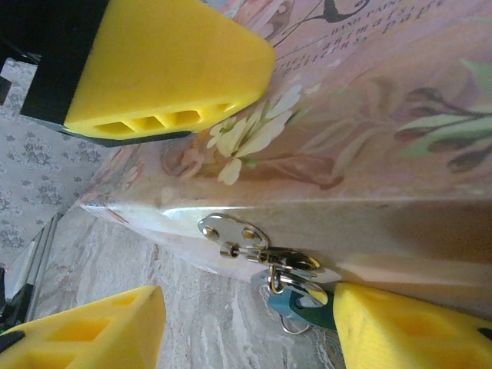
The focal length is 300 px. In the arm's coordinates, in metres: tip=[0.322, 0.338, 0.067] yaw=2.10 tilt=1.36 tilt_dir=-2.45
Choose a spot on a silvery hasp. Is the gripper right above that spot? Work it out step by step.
Silvery hasp: at (231, 233)
Spot straight below the gripper: (325, 346)
Offset right in the picture ≈ 0.014 m (as if seen from straight overhead; perspective puts the point's pixel left of the landing spot)
Offset up in the picture ≈ 0.002 m
Picture right, in the arm's axes = (cos(yaw), sin(yaw)) = (cos(2.10), sin(2.10)) = (-0.505, 0.863)
Picture up, in the arm's axes = (-sin(yaw), cos(yaw)) = (-0.863, -0.505)
Move = offset right · picture right + offset up · picture up = 0.014 · (-0.505, 0.863) + 0.002 · (-0.863, -0.505) = (-0.009, 0.011) m
New position = tip + move = (0.322, 0.338) + (-0.009, 0.011) = (0.313, 0.349) m
Length of the move = √((-0.009)² + 0.011²) = 0.014 m
Lined up (within 0.02 m)? 0.014 < 0.02, so yes
